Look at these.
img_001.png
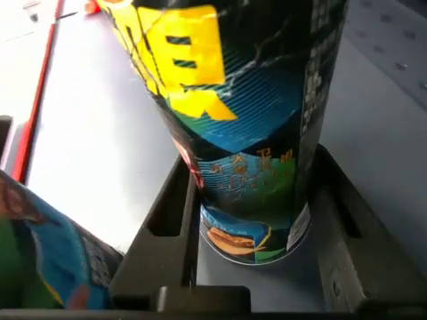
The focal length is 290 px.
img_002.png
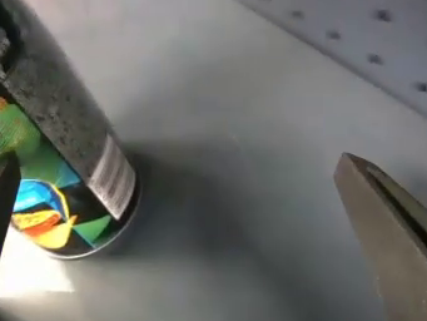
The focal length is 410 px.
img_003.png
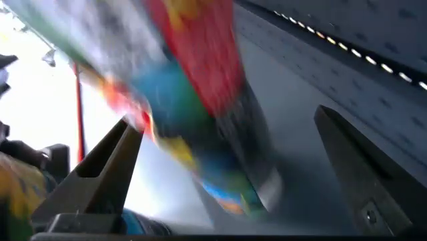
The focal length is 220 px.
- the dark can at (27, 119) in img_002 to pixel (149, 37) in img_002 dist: 15 centimeters
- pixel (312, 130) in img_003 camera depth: 22 centimeters
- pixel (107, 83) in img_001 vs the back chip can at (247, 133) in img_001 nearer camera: the back chip can at (247, 133) in img_001
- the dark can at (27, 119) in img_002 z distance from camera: 12 centimeters
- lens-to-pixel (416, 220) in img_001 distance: 15 centimeters
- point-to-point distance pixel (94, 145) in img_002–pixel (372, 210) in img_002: 10 centimeters
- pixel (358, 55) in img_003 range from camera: 19 centimeters
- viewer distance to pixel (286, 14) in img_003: 24 centimeters
